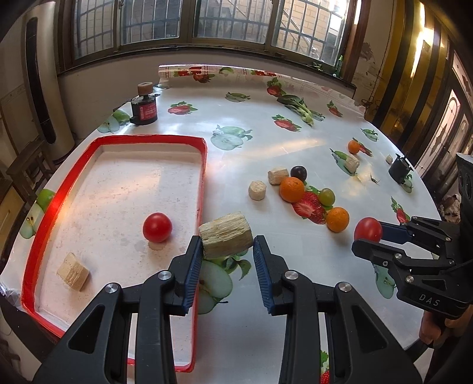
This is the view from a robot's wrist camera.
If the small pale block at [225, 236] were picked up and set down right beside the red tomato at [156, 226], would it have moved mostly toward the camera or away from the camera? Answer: away from the camera
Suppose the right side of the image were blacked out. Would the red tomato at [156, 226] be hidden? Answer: no
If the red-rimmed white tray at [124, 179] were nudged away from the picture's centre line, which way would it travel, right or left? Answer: left
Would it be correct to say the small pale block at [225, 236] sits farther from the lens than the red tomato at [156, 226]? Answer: no
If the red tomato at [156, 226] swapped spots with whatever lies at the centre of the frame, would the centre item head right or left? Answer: left
